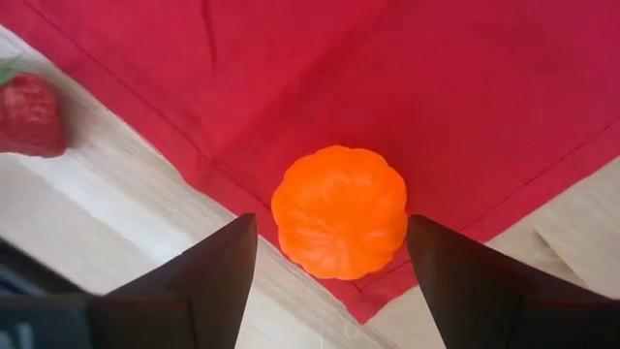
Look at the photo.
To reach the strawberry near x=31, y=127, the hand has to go left.
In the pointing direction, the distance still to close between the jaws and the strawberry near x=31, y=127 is 1.8 centimeters.
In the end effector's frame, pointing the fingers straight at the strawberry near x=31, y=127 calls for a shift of 11.4 centimeters left and 3.1 centimeters up.
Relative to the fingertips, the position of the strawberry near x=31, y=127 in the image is higher.
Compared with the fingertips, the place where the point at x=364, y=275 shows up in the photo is lower.
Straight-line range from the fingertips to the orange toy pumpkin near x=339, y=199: 1.0 centimeters.
